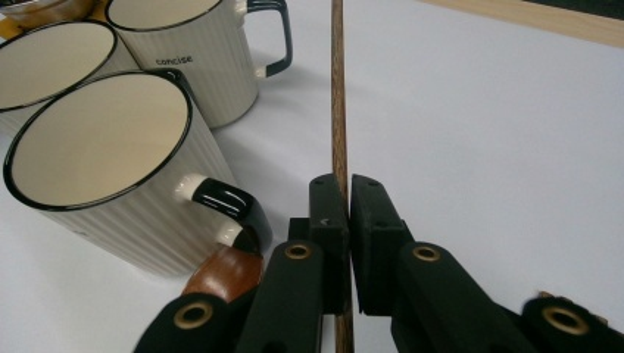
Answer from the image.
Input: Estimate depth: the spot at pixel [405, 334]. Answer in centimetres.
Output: 6.8 centimetres
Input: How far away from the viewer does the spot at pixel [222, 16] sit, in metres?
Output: 0.213 metres
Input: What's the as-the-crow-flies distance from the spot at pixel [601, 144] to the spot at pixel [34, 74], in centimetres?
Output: 40.3 centimetres
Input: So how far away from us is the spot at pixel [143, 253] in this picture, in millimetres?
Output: 168 millimetres
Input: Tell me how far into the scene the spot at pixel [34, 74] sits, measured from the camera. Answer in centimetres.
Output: 21.8 centimetres
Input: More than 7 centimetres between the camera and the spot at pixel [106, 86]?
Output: yes
